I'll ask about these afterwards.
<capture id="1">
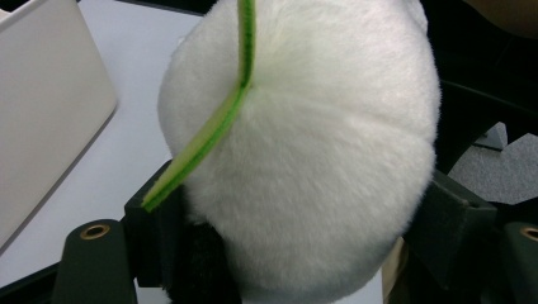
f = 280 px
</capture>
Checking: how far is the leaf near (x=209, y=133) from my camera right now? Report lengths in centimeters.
The photo places the leaf near (x=209, y=133) at a depth of 6.8 cm.

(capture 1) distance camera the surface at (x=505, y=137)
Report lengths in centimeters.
Looking through the camera, the surface at (x=505, y=137) is about 129.7 cm away.

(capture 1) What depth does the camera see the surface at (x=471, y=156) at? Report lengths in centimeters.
The z-distance from the camera to the surface at (x=471, y=156) is 123.9 cm.

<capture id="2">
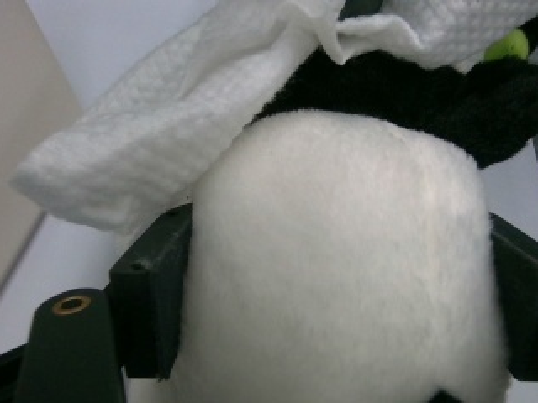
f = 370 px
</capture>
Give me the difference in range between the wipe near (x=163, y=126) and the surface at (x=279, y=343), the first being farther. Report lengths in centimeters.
The camera's distance to the wipe near (x=163, y=126) is greater than its distance to the surface at (x=279, y=343) by 2.3 cm.

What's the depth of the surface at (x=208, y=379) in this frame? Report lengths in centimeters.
The distance from the camera to the surface at (x=208, y=379) is 7.5 cm.

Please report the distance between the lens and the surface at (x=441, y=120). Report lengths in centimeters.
The distance from the camera to the surface at (x=441, y=120) is 11.0 cm.

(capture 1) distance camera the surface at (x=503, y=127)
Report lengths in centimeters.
The range from the camera to the surface at (x=503, y=127) is 133.7 cm.

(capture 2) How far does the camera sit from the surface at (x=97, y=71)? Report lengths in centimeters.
The distance from the camera to the surface at (x=97, y=71) is 28.3 cm.

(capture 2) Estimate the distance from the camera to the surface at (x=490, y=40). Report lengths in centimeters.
The range from the camera to the surface at (x=490, y=40) is 9.5 cm.

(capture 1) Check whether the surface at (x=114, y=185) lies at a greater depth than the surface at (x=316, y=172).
yes

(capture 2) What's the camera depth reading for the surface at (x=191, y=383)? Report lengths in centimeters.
The distance from the camera to the surface at (x=191, y=383) is 7.6 cm.

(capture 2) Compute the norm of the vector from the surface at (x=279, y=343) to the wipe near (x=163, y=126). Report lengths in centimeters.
The real-world distance between the surface at (x=279, y=343) and the wipe near (x=163, y=126) is approximately 5.9 cm.

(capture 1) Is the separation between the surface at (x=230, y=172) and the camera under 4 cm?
no

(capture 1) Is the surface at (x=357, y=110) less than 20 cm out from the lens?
yes

